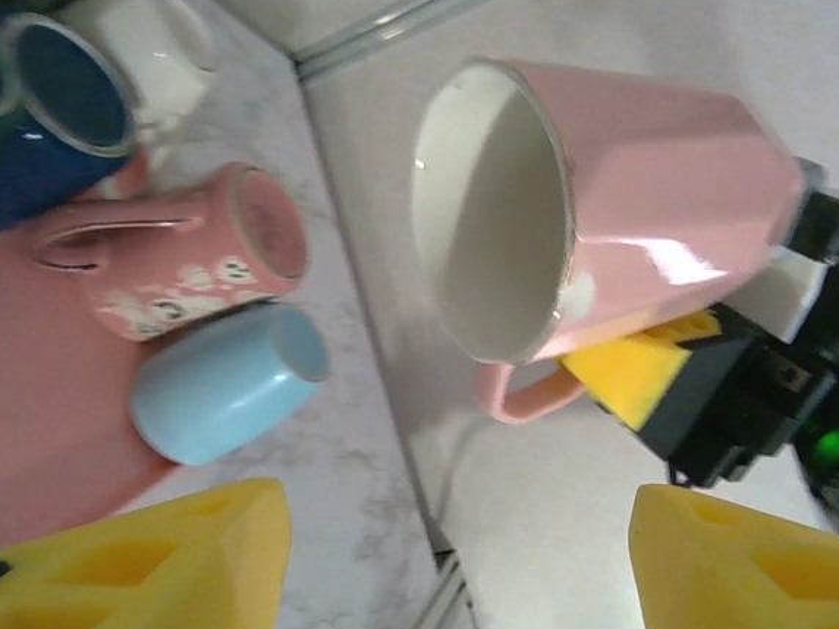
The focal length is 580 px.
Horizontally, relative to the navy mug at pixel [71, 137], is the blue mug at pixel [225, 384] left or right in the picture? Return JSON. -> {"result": "right"}
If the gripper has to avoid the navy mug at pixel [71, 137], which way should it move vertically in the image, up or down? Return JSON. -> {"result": "down"}
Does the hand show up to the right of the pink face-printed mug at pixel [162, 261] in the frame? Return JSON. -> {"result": true}
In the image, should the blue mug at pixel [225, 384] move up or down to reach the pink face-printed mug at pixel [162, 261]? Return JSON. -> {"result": "up"}
